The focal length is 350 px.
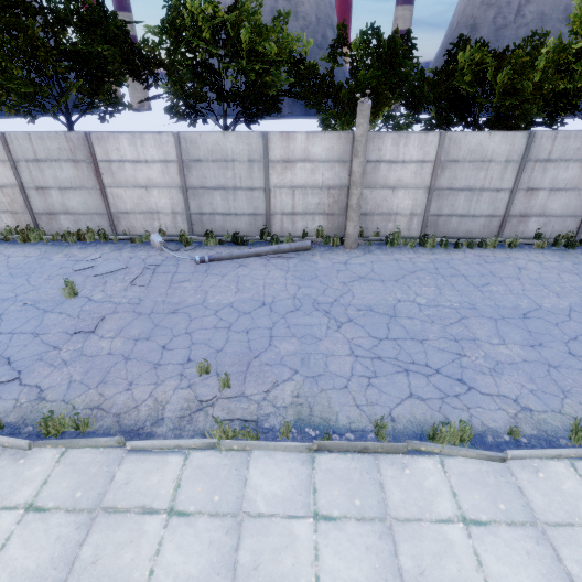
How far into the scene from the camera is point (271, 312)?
30.1ft

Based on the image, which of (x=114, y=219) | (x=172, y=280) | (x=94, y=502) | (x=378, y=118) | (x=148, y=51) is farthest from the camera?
(x=148, y=51)

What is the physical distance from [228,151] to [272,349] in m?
7.78

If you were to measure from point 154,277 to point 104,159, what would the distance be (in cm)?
509

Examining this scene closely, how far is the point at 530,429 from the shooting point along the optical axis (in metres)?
6.02

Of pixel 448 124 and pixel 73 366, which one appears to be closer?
pixel 73 366

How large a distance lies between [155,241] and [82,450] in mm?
8315

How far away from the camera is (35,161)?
1257 cm

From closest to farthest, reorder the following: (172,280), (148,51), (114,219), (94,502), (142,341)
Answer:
(94,502) < (142,341) < (172,280) < (114,219) < (148,51)

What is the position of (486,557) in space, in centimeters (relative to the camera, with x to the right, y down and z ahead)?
(243, 332, 434)

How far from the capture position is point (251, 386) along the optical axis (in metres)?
6.86

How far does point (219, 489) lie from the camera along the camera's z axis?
5.05m

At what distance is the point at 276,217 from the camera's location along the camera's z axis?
13421 mm

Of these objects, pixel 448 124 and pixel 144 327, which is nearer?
pixel 144 327

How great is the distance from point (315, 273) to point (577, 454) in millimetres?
7373

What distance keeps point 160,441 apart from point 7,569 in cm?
219

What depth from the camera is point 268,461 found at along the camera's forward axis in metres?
5.41

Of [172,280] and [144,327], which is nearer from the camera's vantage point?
[144,327]

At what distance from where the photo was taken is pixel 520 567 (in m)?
4.25

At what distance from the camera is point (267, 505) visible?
4.84 m

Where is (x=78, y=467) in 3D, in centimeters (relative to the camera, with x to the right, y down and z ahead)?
(-328, 273, 533)

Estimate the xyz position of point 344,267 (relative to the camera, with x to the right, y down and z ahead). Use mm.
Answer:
(1727, -760, 11508)

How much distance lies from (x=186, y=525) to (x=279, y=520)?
1.24 metres
